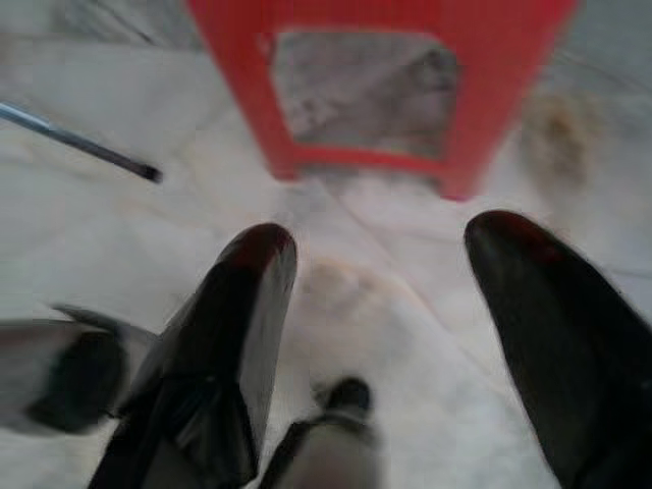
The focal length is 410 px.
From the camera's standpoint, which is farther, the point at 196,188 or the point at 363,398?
the point at 196,188

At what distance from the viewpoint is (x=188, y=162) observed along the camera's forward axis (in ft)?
2.34

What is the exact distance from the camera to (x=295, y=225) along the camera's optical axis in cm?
67.3

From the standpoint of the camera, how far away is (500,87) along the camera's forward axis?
1.177 feet

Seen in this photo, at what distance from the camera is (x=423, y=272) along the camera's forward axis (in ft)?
2.06

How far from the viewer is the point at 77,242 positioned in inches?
29.34

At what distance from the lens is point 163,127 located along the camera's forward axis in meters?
0.74

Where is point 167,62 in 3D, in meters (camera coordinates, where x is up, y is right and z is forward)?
(0.318, -0.295, 0.760)

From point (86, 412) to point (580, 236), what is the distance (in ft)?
2.15

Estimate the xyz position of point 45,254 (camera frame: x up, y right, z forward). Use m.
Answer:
(-0.035, -0.522, 0.759)

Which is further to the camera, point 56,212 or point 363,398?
point 56,212

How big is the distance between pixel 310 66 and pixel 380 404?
0.56m

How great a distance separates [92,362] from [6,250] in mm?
632

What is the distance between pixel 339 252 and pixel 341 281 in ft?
0.15

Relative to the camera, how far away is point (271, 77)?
41.1 cm

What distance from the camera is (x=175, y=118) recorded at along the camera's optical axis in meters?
0.74

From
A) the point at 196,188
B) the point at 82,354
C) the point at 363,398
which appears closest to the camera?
the point at 82,354

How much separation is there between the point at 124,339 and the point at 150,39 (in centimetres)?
63.9

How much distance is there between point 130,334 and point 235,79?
0.27 m

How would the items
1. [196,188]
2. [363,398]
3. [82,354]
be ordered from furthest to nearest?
[196,188]
[363,398]
[82,354]

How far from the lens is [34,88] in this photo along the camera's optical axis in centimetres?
79.1

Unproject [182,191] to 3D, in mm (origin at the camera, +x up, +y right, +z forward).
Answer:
(76, -248, 706)
